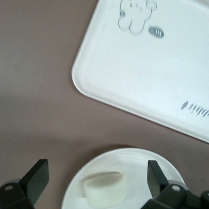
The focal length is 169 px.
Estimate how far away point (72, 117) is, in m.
0.260
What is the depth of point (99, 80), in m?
0.261
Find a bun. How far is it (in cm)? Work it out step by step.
Location: (103, 188)
Opposite edges: (84, 193), (126, 187)
Apparent size = √((126 − 84)² + (193 − 187)²) = 42 px
True size ≈ 6.3 cm
Distance from the camera = focal length × true size ÷ apparent size = 169 × 6.3 ÷ 42 = 25.4 cm
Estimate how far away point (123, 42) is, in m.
0.264
